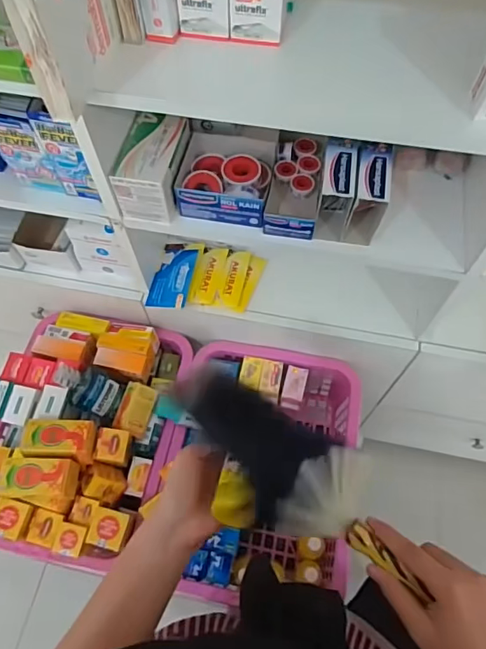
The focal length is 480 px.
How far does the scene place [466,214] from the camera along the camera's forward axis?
2.214ft

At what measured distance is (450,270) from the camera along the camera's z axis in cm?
63.8

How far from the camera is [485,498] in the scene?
1352 millimetres

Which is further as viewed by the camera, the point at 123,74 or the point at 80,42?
the point at 123,74

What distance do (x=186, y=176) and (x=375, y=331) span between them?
0.435m

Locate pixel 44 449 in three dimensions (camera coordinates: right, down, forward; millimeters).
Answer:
(-295, 183, 734)

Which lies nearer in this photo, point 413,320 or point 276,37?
point 276,37

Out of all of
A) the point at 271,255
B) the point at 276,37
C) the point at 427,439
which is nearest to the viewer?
the point at 276,37

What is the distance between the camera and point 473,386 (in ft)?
3.366

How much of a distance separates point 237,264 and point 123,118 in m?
0.321

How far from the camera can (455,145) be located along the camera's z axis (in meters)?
0.543

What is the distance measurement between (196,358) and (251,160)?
0.414m

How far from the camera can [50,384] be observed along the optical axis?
80.3cm

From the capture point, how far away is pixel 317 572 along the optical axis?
2.582ft

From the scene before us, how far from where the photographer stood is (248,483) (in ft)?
1.471

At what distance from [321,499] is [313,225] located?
34.0 cm

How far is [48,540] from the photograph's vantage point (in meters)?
0.745

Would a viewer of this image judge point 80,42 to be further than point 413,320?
No

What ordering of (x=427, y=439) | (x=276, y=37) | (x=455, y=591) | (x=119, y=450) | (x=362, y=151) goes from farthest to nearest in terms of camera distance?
(x=427, y=439), (x=119, y=450), (x=362, y=151), (x=276, y=37), (x=455, y=591)

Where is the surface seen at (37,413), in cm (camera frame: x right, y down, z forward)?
(-33.2, 14.2, 79.4)

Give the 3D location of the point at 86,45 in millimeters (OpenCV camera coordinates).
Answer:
(-150, -268, 442)

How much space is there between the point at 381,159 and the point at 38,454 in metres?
0.637

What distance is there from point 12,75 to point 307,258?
55.7 cm
